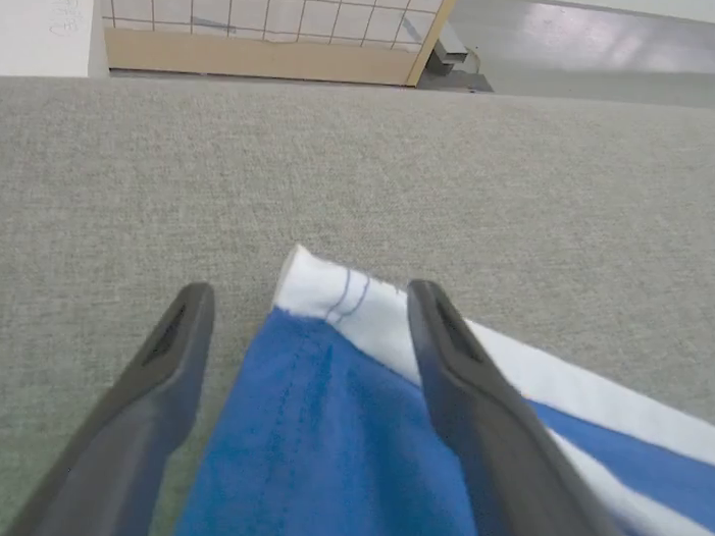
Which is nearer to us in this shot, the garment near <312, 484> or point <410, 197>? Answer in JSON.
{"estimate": "garment near <312, 484>"}
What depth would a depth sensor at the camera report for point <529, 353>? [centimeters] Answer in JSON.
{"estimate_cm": 13.9}
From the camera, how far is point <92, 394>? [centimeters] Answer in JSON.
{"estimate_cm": 10.2}
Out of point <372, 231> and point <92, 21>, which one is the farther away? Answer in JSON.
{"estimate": "point <92, 21>"}
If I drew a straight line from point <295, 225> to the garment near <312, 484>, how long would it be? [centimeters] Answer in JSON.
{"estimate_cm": 7.5}
